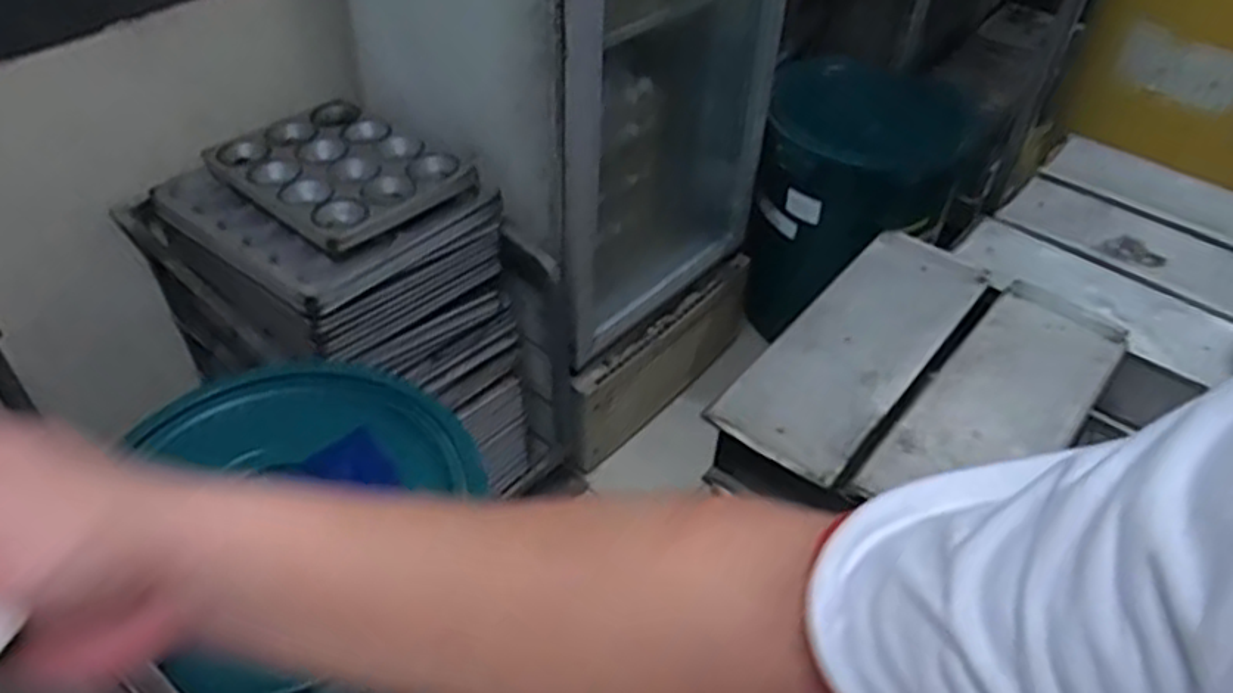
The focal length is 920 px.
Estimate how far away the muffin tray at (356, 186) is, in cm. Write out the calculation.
Edges: (202, 153), (477, 183)
Actual size ≈ 42.5 cm
Apparent size = sqrt((477 - 202)^2 + (183 - 153)^2) = 277 px
Distance from the camera = focal length * actual size / apparent size = 920 * 42.5 / 277 = 141.2 cm
